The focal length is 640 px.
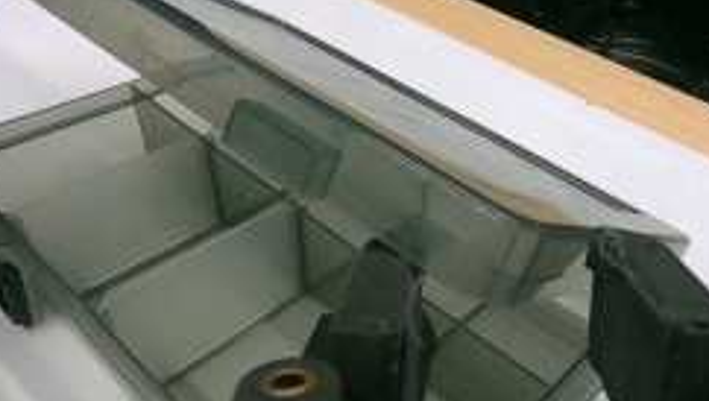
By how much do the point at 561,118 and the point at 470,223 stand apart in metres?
0.27

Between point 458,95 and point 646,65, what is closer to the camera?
point 458,95

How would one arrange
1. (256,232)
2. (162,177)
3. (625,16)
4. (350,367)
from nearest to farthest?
(350,367) < (256,232) < (162,177) < (625,16)

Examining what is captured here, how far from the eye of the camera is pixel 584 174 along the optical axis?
28.4cm

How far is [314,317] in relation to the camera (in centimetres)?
21.7

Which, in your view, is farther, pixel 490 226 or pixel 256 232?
pixel 256 232

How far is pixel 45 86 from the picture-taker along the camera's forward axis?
334 mm

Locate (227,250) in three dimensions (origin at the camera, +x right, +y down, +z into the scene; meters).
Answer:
(-0.036, 0.015, 0.190)

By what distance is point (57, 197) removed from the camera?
20.5 centimetres

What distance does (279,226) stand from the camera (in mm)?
200

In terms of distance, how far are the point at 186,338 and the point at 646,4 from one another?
6.310ft

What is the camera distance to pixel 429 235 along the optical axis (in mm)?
80

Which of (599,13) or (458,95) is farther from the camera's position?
(599,13)

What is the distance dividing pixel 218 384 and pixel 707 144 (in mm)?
300

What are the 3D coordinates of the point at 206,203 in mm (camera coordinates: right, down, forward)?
(-53, 1, 244)

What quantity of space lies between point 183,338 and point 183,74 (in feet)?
0.36

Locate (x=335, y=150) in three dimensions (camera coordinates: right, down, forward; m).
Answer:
(-0.002, -0.007, 0.087)

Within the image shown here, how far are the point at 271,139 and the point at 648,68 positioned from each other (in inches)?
73.76

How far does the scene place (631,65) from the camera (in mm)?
1747

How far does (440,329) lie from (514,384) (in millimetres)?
25

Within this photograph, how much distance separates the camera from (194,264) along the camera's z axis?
7.25 inches

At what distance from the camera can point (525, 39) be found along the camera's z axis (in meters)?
0.44

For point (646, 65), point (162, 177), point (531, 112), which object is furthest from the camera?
point (646, 65)
